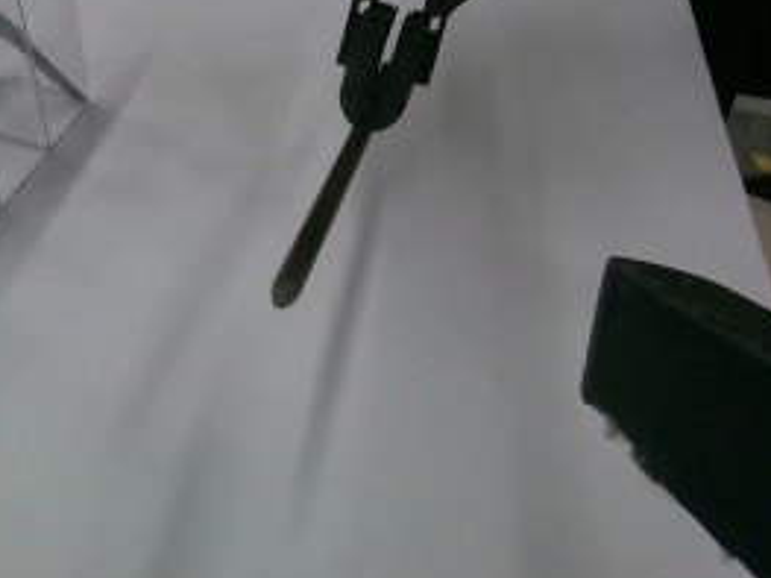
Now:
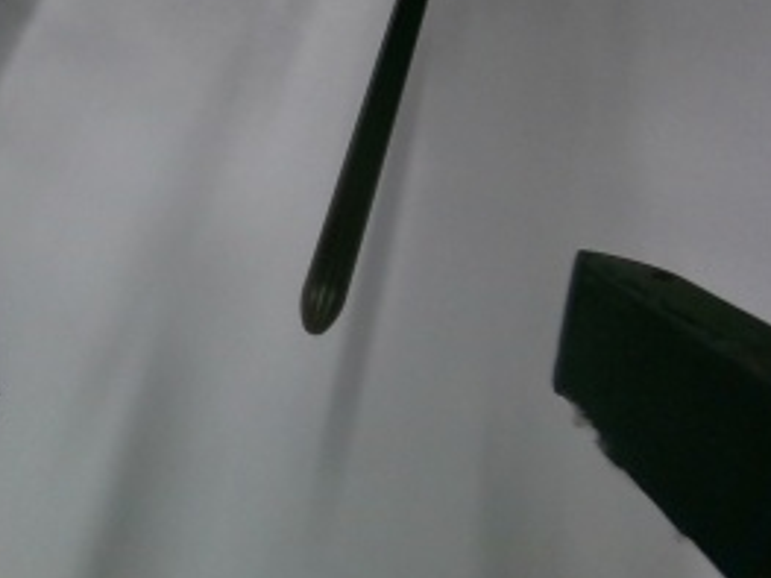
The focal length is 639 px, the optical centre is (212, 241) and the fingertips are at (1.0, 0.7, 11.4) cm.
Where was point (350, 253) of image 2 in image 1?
[309, 256]
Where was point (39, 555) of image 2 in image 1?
out of view
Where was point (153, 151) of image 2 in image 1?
[174, 267]
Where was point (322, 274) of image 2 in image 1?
[291, 274]
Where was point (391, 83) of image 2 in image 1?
[341, 178]
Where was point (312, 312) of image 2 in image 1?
[279, 297]
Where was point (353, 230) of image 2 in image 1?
[315, 238]
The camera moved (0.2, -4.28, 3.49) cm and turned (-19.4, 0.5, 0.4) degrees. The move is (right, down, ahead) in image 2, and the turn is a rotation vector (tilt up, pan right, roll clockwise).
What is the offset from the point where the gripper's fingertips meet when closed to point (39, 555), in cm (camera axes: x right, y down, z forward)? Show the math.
In image 1: out of view, so can't triangulate
Depth by eye ≈ 15.6 cm
Right of the camera ≈ -4.3 cm
Down from the camera ≈ 7.8 cm
Offset = (right, down, depth) - fingertips = (-4.3, 7.8, 15.6) - (1.0, 0.7, 11.4) = (-5.3, 7.1, 4.2) cm
Is that point where the fingertips would close? no
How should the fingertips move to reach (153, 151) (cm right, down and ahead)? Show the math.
In image 1: (174, 267)
Lens distortion: small
Without the rotation = (174, 267) rotated by (19.4, -0.5, -0.4) degrees = (166, 45)
Disparity in y = 45 - 151 = -106 px
Pixels from centre = 45 - 241 = -196 px
Depth = (focal length × move down - pixels from centre × move ahead) / disparity = (639 × (-4.28) - (-196) × 3.49) / (-106) = (-2734.92 - (-684.04)) / (-106) = -2050.88 / (-106) = 19.3 cm
Right of the camera = (x - centre x) × depth / focal length = (153 - 212) × 19.3 / 639 = -1.8 cm
Down from the camera = (y - centre y) × depth / focal length = (151 - 241) × 19.3 / 639 = -2.7 cm
Offset = (right, down, depth) - fingertips = (-1.8, -2.7, 19.3) - (1.0, 0.7, 11.4) = (-2.8, -3.4, 7.9) cm
Is that point where the fingertips would close? no
